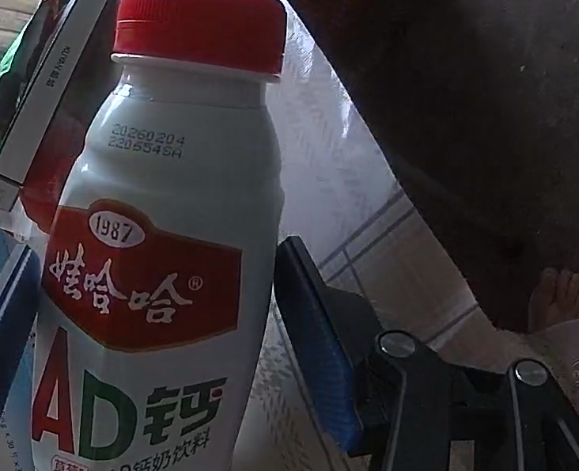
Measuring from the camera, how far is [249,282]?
0.10 m

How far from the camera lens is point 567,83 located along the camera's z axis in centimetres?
49.7

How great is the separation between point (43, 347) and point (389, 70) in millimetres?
719

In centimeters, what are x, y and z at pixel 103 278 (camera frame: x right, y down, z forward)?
(-3.6, 0.9, 9.0)

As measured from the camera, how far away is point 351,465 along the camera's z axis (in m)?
0.12

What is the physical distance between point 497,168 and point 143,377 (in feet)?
1.92

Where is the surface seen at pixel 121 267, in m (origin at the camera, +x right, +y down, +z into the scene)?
(-0.032, 0.007, 0.090)

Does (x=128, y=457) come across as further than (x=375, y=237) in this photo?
No

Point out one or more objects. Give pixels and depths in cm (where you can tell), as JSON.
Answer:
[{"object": "pink slipper", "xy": [578, 355]}, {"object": "white drink bottle", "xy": [159, 322], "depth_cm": 9.3}]

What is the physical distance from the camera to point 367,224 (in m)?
0.12

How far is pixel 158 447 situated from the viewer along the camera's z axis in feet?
0.33

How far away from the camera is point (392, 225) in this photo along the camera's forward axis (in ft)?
0.38

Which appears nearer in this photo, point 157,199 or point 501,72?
point 157,199

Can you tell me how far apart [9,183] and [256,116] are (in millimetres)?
233

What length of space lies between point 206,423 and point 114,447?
0.02 meters

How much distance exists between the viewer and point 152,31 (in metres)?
0.09

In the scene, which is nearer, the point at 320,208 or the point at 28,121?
the point at 320,208

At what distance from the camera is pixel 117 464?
0.10m
